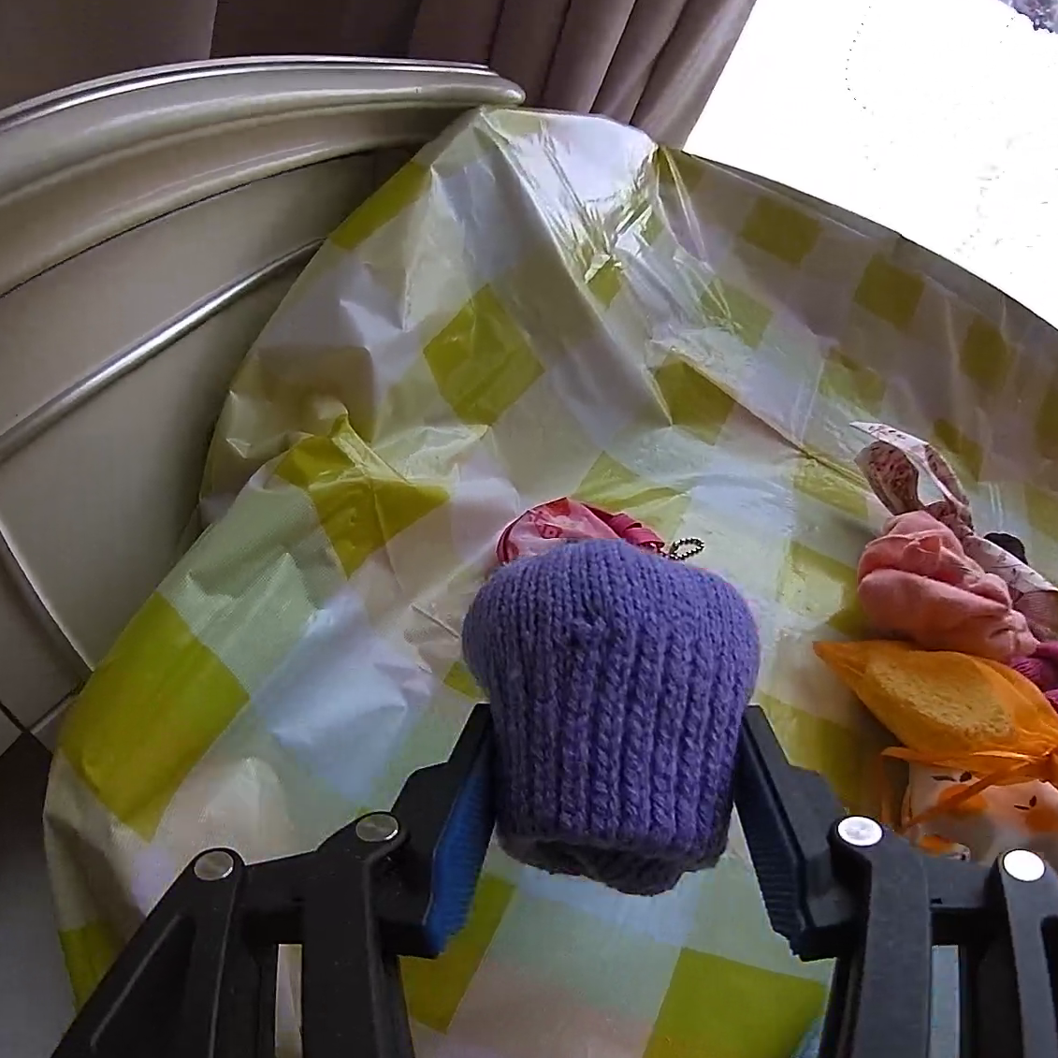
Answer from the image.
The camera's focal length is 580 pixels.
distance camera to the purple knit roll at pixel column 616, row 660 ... 102 mm
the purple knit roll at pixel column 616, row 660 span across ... 49 mm
